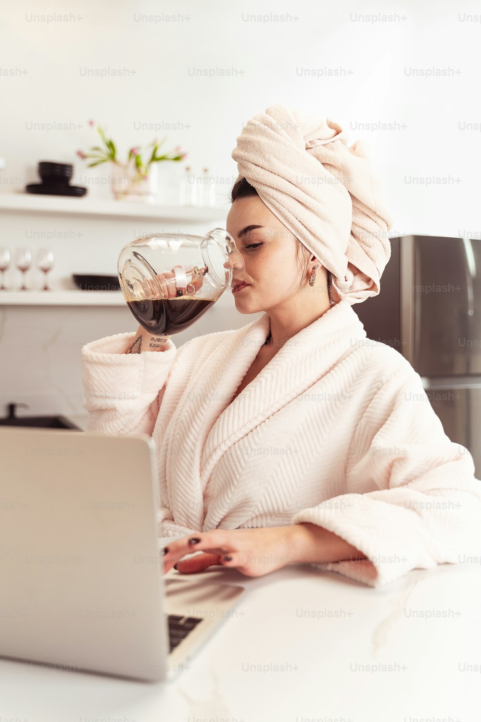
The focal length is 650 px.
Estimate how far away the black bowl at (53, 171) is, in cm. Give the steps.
Edge pixels: (37, 171), (73, 174)
Real size ≈ 15.6 cm
Size in pixels = sqrt((73 - 37)^2 + (174 - 171)^2) = 36 px
Depth = focal length * real size / size in pixels = 650 * 15.6 / 36 = 281.7 cm
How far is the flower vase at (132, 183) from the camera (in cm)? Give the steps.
Edge pixels: (110, 182), (156, 182)
Real size ≈ 21.5 cm
Size in pixels = 156 - 110 = 46 px
Depth = focal length * real size / size in pixels = 650 * 21.5 / 46 = 303.8 cm
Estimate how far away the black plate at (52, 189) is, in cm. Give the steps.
Edge pixels: (25, 188), (87, 191)
Real size ≈ 27.3 cm
Size in pixels = sqrt((87 - 25)^2 + (191 - 188)^2) = 62 px
Depth = focal length * real size / size in pixels = 650 * 27.3 / 62 = 286.2 cm
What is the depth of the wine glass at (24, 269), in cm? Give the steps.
Edge pixels: (24, 249), (22, 290)
Real size ≈ 17.7 cm
Size in pixels = sqrt((24 - 22)^2 + (290 - 249)^2) = 41 px
Depth = focal length * real size / size in pixels = 650 * 17.7 / 41 = 280.6 cm
